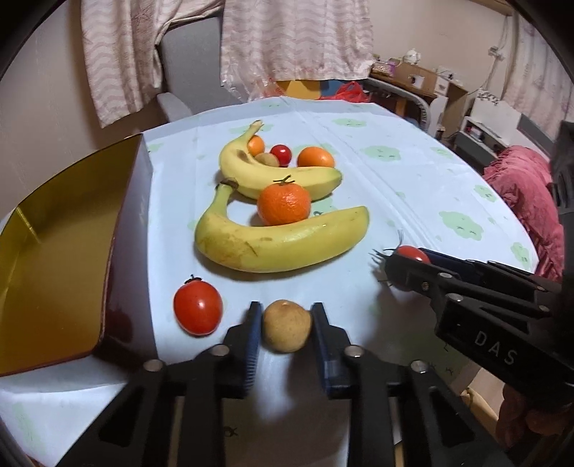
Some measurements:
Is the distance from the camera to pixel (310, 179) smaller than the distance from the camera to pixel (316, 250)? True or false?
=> false
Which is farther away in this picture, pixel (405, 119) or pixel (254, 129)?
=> pixel (405, 119)
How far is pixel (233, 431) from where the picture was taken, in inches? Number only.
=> 3
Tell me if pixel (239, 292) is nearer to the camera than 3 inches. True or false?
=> false
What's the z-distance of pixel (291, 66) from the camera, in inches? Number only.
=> 28
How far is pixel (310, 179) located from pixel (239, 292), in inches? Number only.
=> 4
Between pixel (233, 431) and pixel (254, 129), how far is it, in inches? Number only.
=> 10
